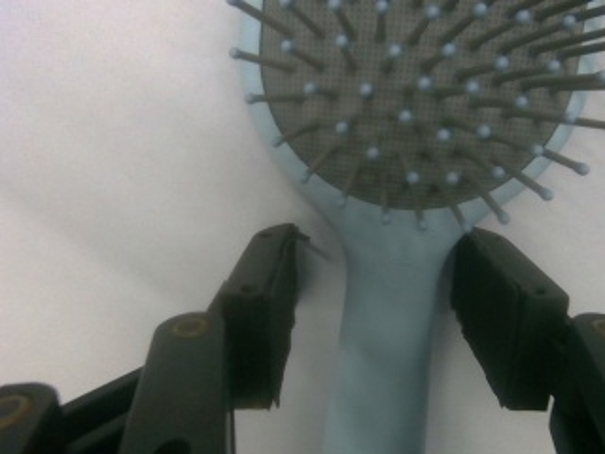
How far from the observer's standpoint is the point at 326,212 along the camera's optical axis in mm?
88

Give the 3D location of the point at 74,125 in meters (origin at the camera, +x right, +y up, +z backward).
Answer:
(-0.059, 0.026, -0.112)

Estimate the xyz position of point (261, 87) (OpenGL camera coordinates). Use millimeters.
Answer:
(-8, 28, -83)

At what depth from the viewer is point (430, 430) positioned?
12.3cm

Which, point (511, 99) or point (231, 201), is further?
point (231, 201)

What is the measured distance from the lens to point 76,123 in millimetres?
111

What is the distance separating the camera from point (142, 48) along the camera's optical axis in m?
0.10

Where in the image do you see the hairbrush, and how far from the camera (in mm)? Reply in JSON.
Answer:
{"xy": [413, 142], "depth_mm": 80}

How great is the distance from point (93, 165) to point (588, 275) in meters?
0.14

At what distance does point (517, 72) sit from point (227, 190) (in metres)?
0.07

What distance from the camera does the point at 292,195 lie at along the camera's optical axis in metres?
0.11

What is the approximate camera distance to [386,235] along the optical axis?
0.281 ft

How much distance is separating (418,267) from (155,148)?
0.242 ft

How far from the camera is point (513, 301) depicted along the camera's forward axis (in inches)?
2.67

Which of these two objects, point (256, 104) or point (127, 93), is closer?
point (256, 104)

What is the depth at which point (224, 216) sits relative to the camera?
114 millimetres

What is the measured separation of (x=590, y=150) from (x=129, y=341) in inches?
5.42
